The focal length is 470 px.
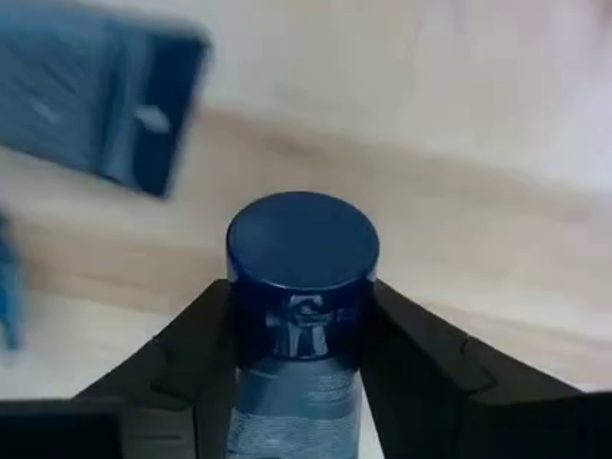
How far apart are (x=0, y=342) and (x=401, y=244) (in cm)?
13.0

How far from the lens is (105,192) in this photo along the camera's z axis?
123mm

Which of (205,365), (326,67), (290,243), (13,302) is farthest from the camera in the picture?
(13,302)

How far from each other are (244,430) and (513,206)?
0.276 ft

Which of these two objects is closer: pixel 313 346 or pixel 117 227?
pixel 313 346

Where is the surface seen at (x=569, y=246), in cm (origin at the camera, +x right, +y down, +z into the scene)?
(6.7, 0.4, 12.7)

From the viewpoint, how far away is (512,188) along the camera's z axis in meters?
0.121

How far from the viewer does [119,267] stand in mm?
133

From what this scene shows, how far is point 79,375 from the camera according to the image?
0.149 metres

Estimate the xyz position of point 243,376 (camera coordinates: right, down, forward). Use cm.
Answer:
(-1.3, 2.9, 9.3)

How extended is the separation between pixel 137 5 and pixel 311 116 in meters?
0.048

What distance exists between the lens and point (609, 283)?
5.18 inches

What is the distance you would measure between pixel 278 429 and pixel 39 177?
90 mm

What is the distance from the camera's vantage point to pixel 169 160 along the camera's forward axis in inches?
4.52

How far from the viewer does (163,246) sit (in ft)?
0.426

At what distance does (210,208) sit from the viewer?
4.89 inches

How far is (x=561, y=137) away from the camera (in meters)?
0.115

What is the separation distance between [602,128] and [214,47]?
0.091 metres

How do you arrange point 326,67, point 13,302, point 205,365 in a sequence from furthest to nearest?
point 13,302 > point 326,67 > point 205,365

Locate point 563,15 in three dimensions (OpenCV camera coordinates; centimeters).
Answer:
(5.4, -4.5, 10.3)

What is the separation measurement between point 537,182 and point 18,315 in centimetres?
14.7

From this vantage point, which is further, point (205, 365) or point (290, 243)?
point (290, 243)

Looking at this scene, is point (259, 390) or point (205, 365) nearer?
point (205, 365)
